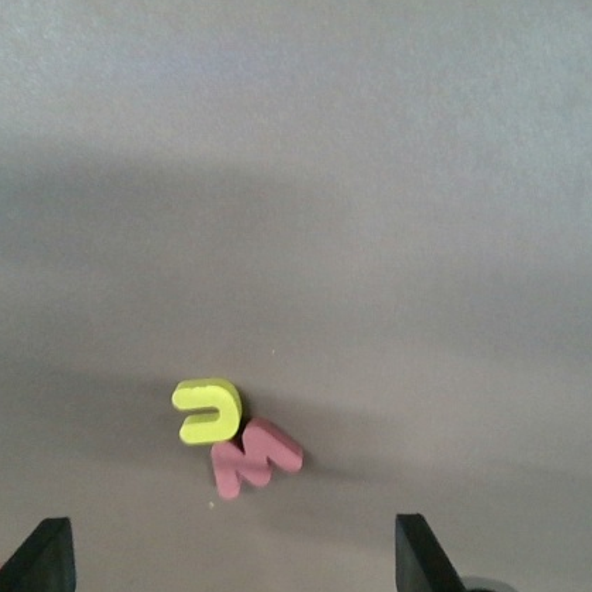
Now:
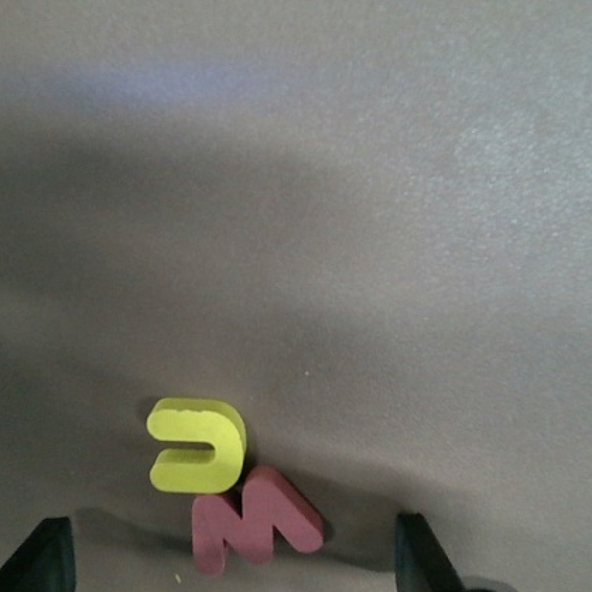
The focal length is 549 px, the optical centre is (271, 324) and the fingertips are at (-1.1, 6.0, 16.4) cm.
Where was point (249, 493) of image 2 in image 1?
[247, 437]
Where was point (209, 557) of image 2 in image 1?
[228, 484]
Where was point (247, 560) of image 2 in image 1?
[254, 483]
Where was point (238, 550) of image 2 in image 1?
[246, 477]
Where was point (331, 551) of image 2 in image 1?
[313, 470]
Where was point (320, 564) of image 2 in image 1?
[307, 480]
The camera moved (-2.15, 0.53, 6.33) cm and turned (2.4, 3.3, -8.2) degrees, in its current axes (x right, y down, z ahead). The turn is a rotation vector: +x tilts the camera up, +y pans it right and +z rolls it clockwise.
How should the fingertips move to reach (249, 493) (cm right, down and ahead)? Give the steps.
Match in image 1: (247, 437)
Lens distortion: small
Without the rotation = (247, 437) rotated by (-2.4, -3.3, 8.2) degrees = (197, 455)
Parallax in x = 197 - 249 = -52 px
Pixels from centre = 197 - 271 = -74 px
Depth = (focal length * move right - pixels from centre * move ahead) / parallax = (549 * (-2.15) - (-74) * 6.33) / (-52) = (-1180.35 - (-468.42)) / (-52) = -711.93 / (-52) = 13.7 cm
Right of the camera = (x - centre x) * depth / focal length = (249 - 271) * 13.7 / 549 = -0.5 cm
Down from the camera = (y - centre y) * depth / focal length = (493 - 324) * 13.7 / 549 = 4.2 cm
From the fingertips = (right, down, depth) - fingertips = (-0.5, 4.2, 13.7) - (-1.1, 6.0, 16.4) = (0.6, -1.8, -2.7) cm
Is that point where the fingertips would close? no
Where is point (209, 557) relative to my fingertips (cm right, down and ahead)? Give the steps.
Match in image 1: (228, 484)
Lens distortion: small
Without the rotation = (228, 484) rotated by (-2.4, -3.3, 8.2) degrees = (171, 500)
Parallax in y = 500 - 557 = -57 px
Pixels from centre = 500 - 324 = 176 px
Depth = (focal length * move down - pixels from centre * move ahead) / parallax = (549 * 0.53 - 176 * 6.33) / (-57) = (290.97 - 1114.08) / (-57) = -823.11 / (-57) = 14.4 cm
Right of the camera = (x - centre x) * depth / focal length = (209 - 271) * 14.4 / 549 = -1.6 cm
Down from the camera = (y - centre y) * depth / focal length = (557 - 324) * 14.4 / 549 = 6.1 cm
From the fingertips = (right, down, depth) - fingertips = (-1.6, 6.1, 14.4) - (-1.1, 6.0, 16.4) = (-0.5, 0.1, -2.0) cm
Is that point where the fingertips would close? yes
